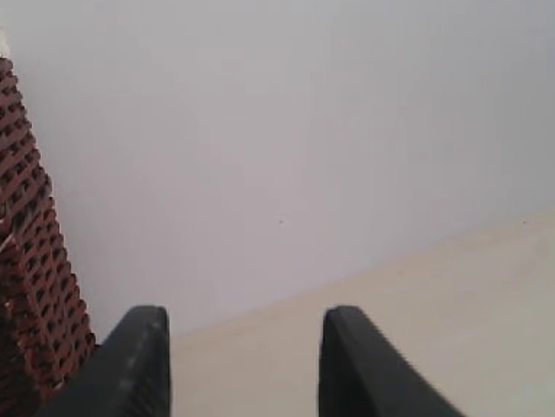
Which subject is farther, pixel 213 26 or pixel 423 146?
pixel 423 146

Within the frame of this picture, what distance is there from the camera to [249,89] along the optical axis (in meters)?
0.62

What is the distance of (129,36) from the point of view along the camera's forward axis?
1.921ft

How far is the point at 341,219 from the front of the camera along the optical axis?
0.69 meters

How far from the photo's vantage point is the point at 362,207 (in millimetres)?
688

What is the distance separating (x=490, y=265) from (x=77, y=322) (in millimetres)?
365

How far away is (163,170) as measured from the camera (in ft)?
2.08

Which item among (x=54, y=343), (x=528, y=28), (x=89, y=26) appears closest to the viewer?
(x=54, y=343)

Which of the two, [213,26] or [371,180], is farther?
[371,180]

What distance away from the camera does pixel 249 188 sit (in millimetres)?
657

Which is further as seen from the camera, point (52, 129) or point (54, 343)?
point (52, 129)

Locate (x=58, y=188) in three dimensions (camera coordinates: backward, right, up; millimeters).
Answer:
(-620, -192, 17)

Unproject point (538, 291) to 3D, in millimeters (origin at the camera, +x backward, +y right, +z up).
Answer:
(-600, 211, -67)

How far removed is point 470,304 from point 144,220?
0.954 feet

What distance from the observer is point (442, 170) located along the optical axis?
0.69 m

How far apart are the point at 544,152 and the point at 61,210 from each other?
459 millimetres

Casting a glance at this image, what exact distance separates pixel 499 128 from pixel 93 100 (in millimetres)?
378

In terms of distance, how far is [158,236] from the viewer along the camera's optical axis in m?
0.66

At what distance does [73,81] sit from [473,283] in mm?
386

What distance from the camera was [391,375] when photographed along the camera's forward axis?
9.5cm

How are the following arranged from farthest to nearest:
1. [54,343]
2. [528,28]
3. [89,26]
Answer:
[528,28] → [89,26] → [54,343]

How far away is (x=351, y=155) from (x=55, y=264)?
0.28 m

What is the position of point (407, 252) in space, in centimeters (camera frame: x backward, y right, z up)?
(-71.6, 12.8, -4.3)
